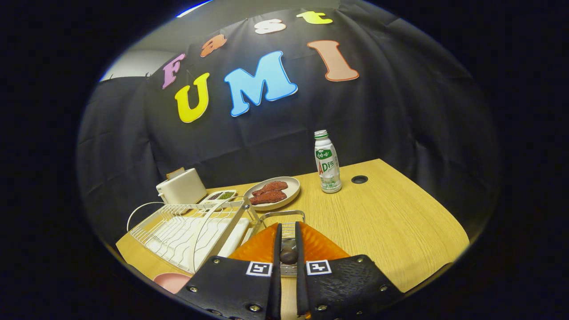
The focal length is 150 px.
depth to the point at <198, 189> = 24 inches.
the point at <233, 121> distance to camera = 25 inches.
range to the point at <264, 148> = 25 inches.
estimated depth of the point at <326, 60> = 18 inches.
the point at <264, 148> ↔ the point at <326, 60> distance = 21 inches.
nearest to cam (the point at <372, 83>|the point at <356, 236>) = The point at <356, 236>.
